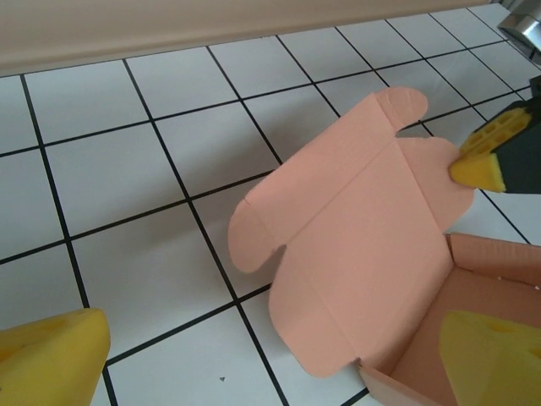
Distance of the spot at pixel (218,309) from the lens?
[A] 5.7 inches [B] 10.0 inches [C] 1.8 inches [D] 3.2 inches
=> [B] 10.0 inches
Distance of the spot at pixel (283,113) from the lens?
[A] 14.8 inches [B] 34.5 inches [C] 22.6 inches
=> [A] 14.8 inches
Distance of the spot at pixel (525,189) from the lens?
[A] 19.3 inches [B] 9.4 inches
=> [B] 9.4 inches
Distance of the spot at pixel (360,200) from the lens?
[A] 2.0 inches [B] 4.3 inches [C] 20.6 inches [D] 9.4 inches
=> [D] 9.4 inches
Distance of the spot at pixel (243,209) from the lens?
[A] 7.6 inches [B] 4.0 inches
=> [A] 7.6 inches
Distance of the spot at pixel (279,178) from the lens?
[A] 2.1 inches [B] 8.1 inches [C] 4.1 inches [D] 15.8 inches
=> [B] 8.1 inches
